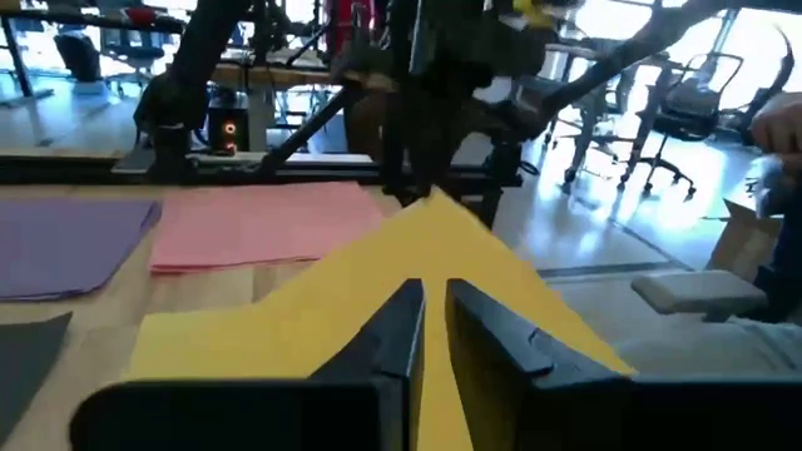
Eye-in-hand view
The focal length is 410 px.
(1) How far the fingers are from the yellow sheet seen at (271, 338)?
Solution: 31 centimetres in a straight line.
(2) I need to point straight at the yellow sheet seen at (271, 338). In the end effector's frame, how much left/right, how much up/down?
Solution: Move the gripper 13 centimetres left and 17 centimetres down.
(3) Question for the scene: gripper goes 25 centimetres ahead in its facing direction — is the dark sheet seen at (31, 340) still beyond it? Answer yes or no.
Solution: No
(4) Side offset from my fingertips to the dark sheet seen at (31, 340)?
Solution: Around 33 centimetres left.
